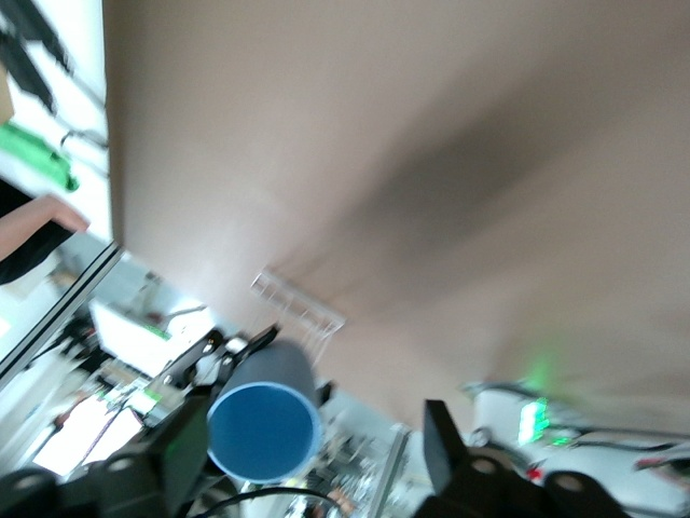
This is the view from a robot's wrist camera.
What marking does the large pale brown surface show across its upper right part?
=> A dark, blurry shadow stretches diagonally across it.
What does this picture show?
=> A tilted wrist-camera view shows a blue cup near black gripper parts, with a plain pale brown surface, a small white rack, part of a person's arm and a cluttered workspace around it.
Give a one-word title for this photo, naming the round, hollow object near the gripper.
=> Cup
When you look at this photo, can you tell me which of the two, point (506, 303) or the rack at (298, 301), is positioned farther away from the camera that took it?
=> The rack at (298, 301)
